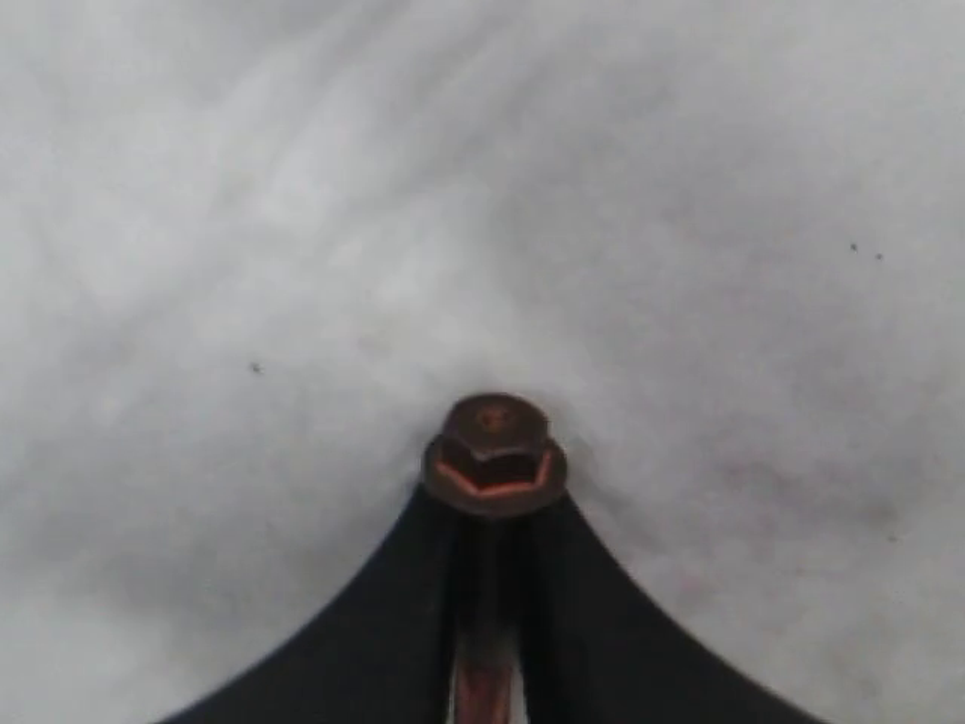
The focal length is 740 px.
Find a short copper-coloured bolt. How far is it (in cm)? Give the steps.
Position in the image: (493, 463)
Endpoints: (424, 456), (564, 456)
Size in pixels = 564 − 424 = 140 px
Real size ≈ 2.0 cm
Depth = focal length × real size ÷ size in pixels = 740 × 2.0 ÷ 140 = 10.6 cm
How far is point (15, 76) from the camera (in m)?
0.10
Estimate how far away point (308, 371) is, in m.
0.12
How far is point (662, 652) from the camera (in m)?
0.07
